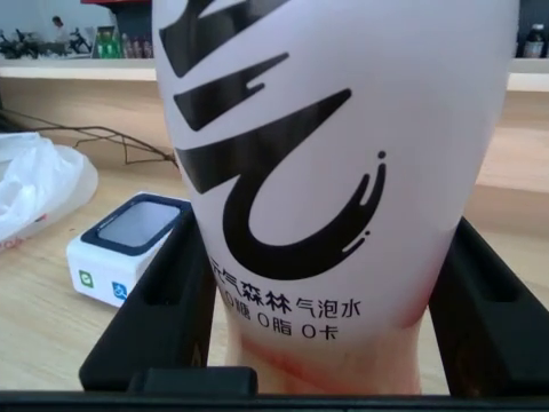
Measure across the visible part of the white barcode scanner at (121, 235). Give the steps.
True size ≈ 12.0 cm
Opposite edges: (82, 292), (151, 193)
Size in the image = √((151 - 82)² + (292 - 193)²) = 121 px
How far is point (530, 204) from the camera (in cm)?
46.8
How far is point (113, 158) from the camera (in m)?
0.721
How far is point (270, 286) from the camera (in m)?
0.079
